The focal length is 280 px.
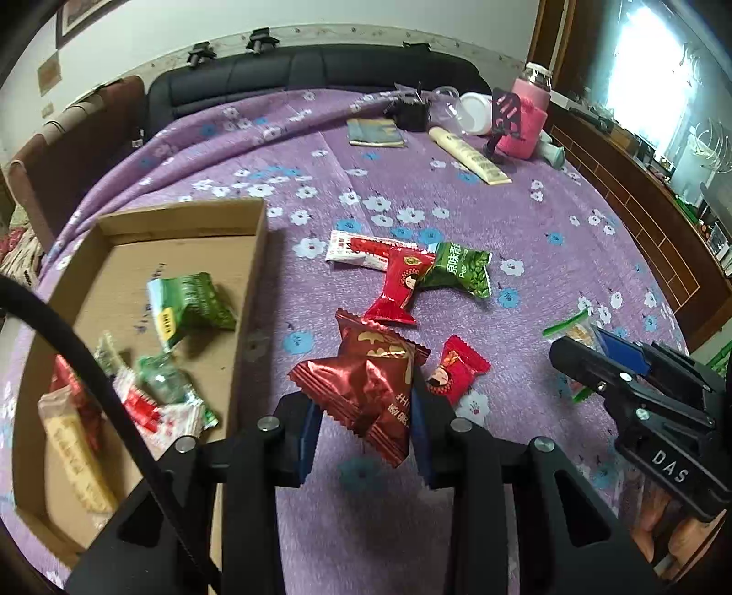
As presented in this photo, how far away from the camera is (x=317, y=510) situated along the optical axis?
0.119m

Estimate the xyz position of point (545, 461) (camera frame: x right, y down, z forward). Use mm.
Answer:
(51, 44, 57)

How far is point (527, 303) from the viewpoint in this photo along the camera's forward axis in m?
0.212

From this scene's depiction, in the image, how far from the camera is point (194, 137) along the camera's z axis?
32.7 cm

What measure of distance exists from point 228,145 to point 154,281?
0.257m

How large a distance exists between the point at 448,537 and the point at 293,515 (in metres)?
0.087

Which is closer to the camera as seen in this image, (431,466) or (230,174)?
(431,466)

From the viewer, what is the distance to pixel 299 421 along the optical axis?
8.2 centimetres

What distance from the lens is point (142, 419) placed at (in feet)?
0.359

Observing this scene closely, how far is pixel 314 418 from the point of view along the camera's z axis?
8.9 cm

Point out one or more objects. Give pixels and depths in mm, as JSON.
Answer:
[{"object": "longer red packet", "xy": [398, 289], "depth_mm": 187}, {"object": "black sofa", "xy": [320, 69], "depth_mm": 962}, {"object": "pink-sleeved bottle", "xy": [526, 119], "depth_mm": 331}, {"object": "small red packet", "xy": [455, 369], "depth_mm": 159}, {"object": "green pea packet", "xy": [462, 270], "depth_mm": 189}, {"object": "cream tube", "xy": [471, 156], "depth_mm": 331}]

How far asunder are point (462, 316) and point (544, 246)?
15.4 centimetres

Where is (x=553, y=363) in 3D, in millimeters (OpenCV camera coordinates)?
(105, 34, 126)

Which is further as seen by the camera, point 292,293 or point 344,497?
point 292,293

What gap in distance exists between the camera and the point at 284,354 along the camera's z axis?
6.75 inches

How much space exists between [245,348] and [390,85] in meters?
1.403

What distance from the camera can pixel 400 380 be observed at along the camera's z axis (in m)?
0.102
